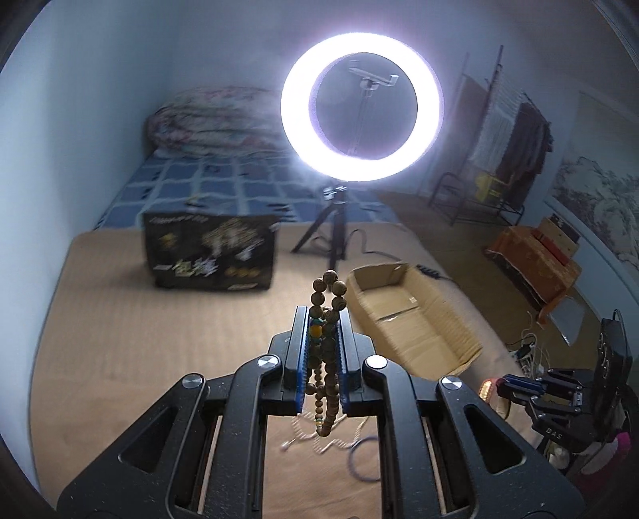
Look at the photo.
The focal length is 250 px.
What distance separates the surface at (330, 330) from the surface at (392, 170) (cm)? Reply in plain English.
Measured point to point, the surface at (330, 330) and the surface at (392, 170) are 37.5 centimetres apart.
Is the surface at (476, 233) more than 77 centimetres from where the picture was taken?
Yes.
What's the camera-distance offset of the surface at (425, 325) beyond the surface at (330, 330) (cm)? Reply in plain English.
The distance from the camera to the surface at (425, 325) minus the distance to the surface at (330, 330) comes out to 35.2 centimetres.
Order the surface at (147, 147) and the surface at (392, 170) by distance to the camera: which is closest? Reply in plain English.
Of the surface at (147, 147) and the surface at (392, 170), the lower depth value goes to the surface at (392, 170).
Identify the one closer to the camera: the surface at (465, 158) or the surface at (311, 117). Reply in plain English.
Between the surface at (465, 158) and the surface at (311, 117), the one closer to the camera is the surface at (311, 117).
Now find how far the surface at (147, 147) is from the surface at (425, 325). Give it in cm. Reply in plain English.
The distance separating the surface at (425, 325) and the surface at (147, 147) is roughly 125.6 centimetres.
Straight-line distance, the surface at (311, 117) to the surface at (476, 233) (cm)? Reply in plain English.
The distance separating the surface at (311, 117) and the surface at (476, 233) is roughly 208.4 centimetres.
